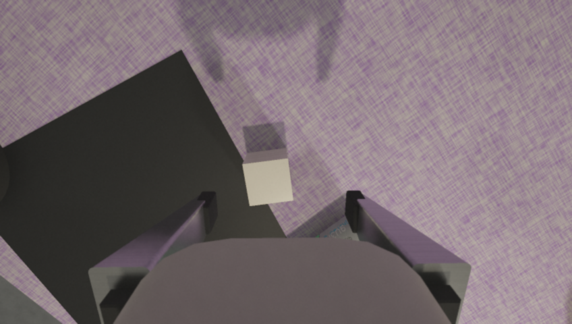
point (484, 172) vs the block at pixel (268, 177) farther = point (484, 172)
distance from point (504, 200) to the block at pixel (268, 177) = 0.200 m
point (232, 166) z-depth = 0.229 m
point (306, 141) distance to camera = 0.225 m
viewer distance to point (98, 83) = 0.210 m
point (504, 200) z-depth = 0.242 m
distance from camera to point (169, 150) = 0.224 m
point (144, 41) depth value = 0.203 m
